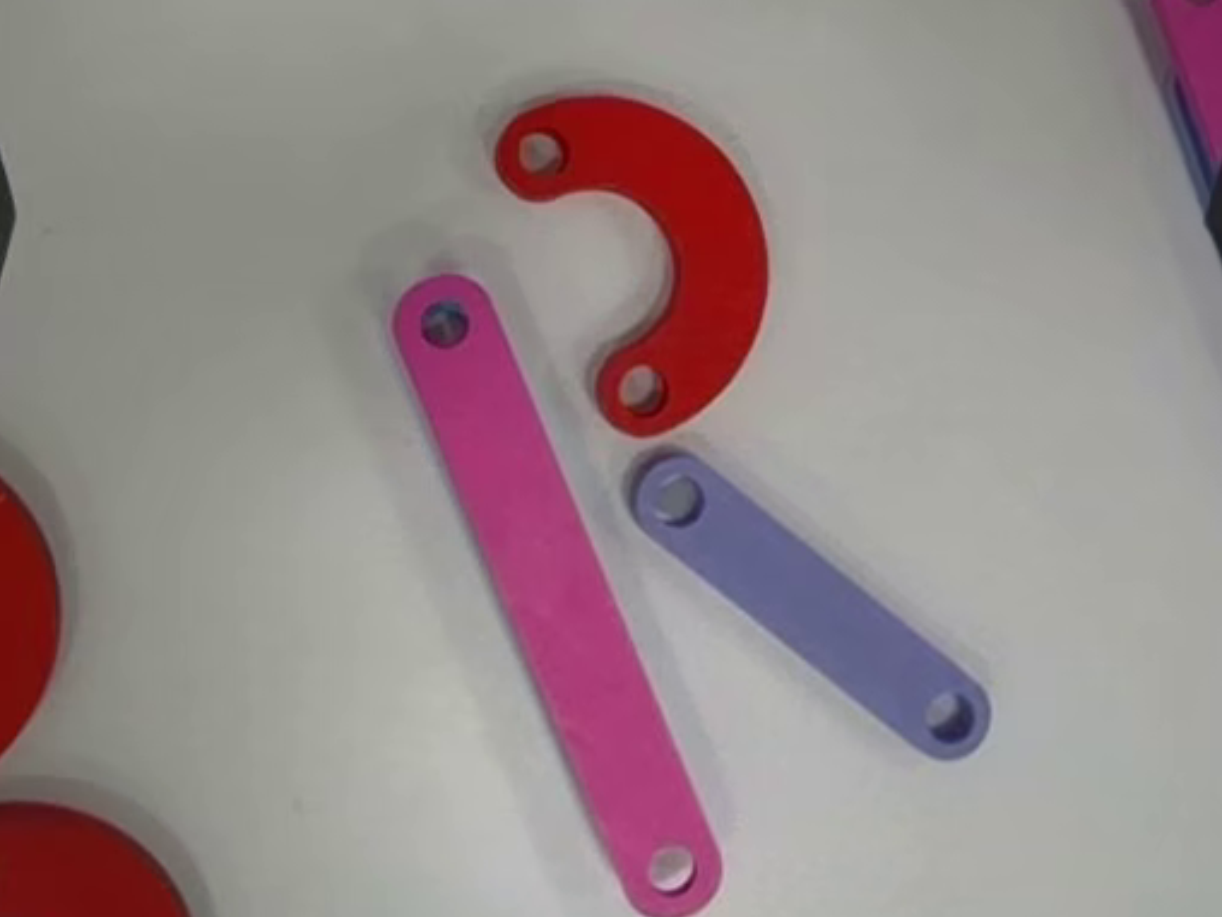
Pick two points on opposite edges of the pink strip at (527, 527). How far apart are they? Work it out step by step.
Physical span ≈ 13.1 cm
Edge pixels: (426, 282), (687, 914)
Apparent span = √((687 − 426)² + (914 − 282)²) = 684 px
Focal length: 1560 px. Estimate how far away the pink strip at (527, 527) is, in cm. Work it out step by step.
Distance from the camera = focal length × physical span ÷ apparent span = 1560 × 13.1 ÷ 684 = 29.9 cm
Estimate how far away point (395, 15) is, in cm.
31.1
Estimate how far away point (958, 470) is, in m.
0.319
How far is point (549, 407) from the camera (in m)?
0.310
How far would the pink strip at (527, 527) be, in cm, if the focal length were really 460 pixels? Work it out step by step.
Distance from the camera = focal length × physical span ÷ apparent span = 460 × 13.1 ÷ 684 = 8.8 cm
